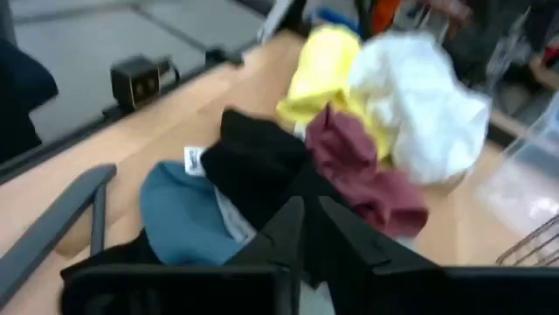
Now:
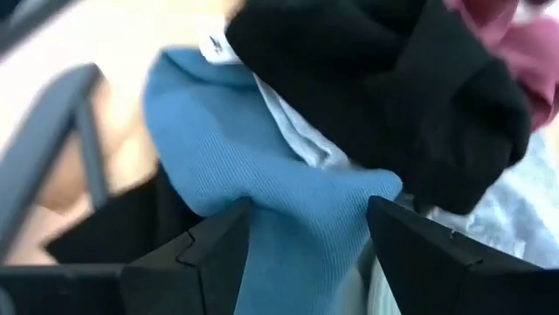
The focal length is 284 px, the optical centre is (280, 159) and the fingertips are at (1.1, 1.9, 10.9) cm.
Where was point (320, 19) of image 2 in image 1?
[251, 164]
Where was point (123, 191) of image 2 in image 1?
[116, 246]
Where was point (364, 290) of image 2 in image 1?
out of view
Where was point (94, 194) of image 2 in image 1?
[93, 248]
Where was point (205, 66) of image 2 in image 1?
[185, 175]
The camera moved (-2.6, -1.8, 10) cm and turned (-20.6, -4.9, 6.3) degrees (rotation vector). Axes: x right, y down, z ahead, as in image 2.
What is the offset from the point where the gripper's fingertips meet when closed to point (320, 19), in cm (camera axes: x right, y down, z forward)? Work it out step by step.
In image 1: (251, 164)
Lens distortion: small
Corrected for the turn = (251, 164) rotated by (20.6, 4.9, -6.3) degrees = (270, 60)
Shift in x = 270 − 320 = -50 px
Pixels from centre = 270 − 280 = -10 px
Depth = (focal length × move right − pixels from centre × move ahead) ÷ shift = (284 × (-2.6) − (-10) × 10) ÷ (-50) = (-738.4 − (-100)) ÷ (-50) = -638.4 ÷ (-50) = 12.8 cm
Right of the camera = (x − centre x) × depth ÷ focal length = (320 − 280) × 12.8 ÷ 284 = 1.8 cm
Down from the camera = (y − centre y) × depth ÷ focal length = (19 − 159) × 12.8 ÷ 284 = -6.3 cm
Offset = (right, down, depth) − fingertips = (1.8, -6.3, 12.8) − (1.1, 1.9, 10.9) = (0.7, -8.2, 1.9) cm
Between the fingers? no
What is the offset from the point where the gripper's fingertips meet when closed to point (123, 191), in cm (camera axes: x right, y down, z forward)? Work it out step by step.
In image 1: (116, 246)
Lens distortion: small
Corrected for the turn = (116, 246) rotated by (20.6, 4.9, -6.3) degrees = (158, 155)
Shift in y = 155 − 191 = -36 px
Pixels from centre = 155 − 159 = -4 px
Depth = (focal length × move down − pixels from centre × move ahead) ÷ shift = (284 × (-1.8) − (-4) × 10) ÷ (-36) = (-511.2 − (-40)) ÷ (-36) = -471.2 ÷ (-36) = 13.1 cm
Right of the camera = (x − centre x) × depth ÷ focal length = (123 − 280) × 13.1 ÷ 284 = -7.2 cm
Down from the camera = (y − centre y) × depth ÷ focal length = (191 − 159) × 13.1 ÷ 284 = 1.5 cm
Offset = (right, down, depth) − fingertips = (-7.2, 1.5, 13.1) − (1.1, 1.9, 10.9) = (-8.3, -0.4, 2.2) cm
Between the fingers? no
